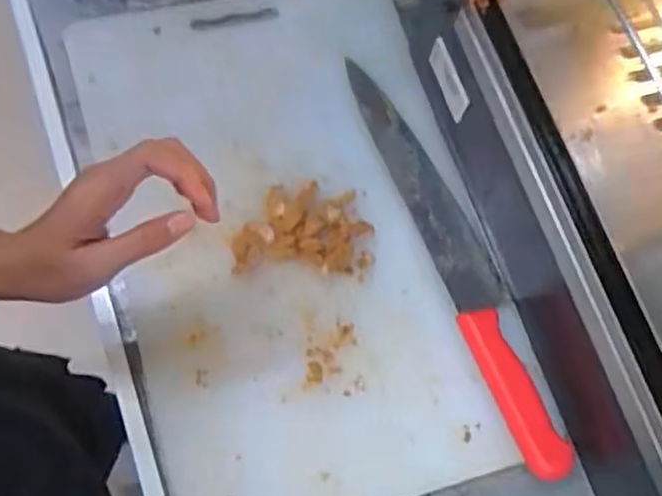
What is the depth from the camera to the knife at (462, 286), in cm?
58.1
